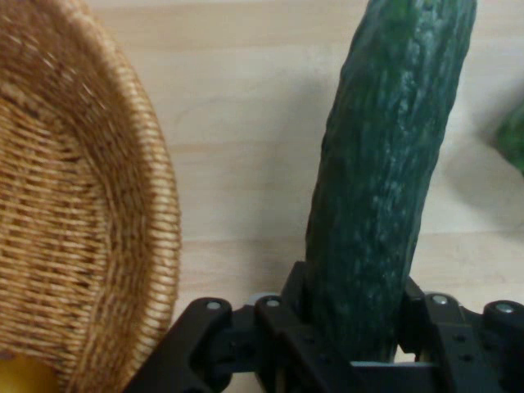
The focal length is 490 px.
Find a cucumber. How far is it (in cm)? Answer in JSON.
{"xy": [410, 44], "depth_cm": 13.0}
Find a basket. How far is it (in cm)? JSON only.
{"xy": [90, 228], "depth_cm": 22.9}
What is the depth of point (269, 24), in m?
0.247
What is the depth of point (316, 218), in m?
0.147
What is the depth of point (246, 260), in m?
0.236
